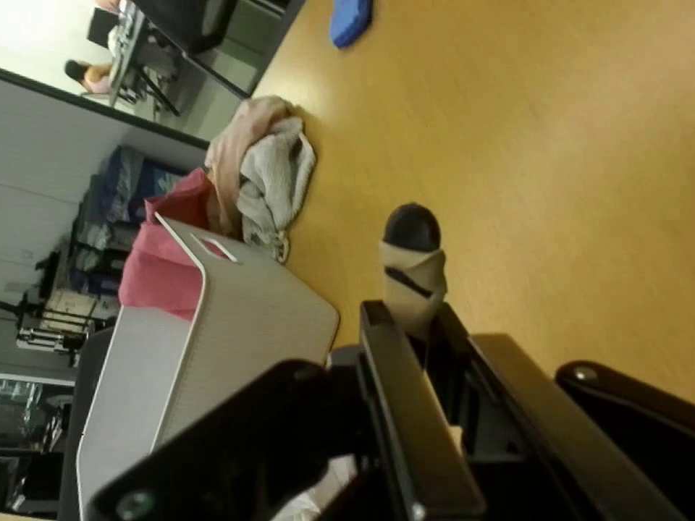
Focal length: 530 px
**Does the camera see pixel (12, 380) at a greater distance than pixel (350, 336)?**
Yep.

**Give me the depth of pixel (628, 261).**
33.2 centimetres.

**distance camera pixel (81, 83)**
469.8 centimetres.

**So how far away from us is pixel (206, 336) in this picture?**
47.2 centimetres.

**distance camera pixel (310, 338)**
54.4 centimetres.

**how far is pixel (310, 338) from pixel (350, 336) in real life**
4.2 centimetres.

